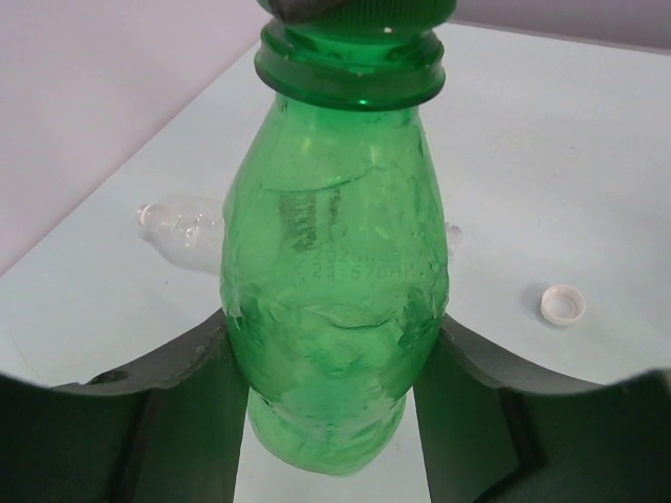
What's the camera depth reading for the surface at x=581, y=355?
310 mm
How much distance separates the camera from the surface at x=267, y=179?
82 mm
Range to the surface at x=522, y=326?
332 mm
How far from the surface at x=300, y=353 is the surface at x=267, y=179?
38 mm
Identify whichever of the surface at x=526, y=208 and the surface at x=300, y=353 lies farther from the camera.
The surface at x=526, y=208
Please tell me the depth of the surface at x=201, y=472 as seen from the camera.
84 mm
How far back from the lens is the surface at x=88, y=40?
507 mm
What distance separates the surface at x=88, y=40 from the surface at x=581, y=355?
638 mm
